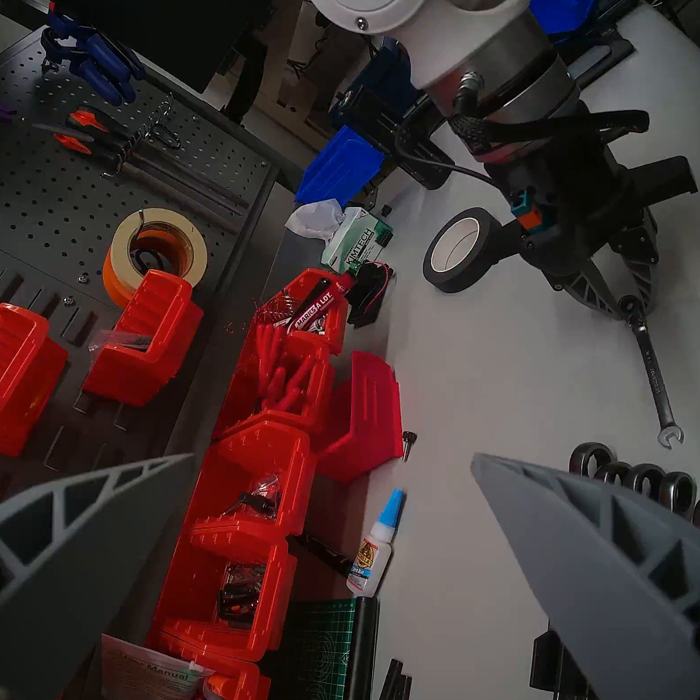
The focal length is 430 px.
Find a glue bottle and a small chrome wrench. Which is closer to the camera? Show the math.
Glue bottle: at (373, 555), depth ≈ 40.9 cm
Small chrome wrench: at (631, 306), depth ≈ 30.8 cm
Compare the depths: 30.8 < 40.9
Closer to the camera: small chrome wrench
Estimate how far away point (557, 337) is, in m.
0.375
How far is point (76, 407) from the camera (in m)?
0.490
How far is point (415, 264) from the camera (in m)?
0.649
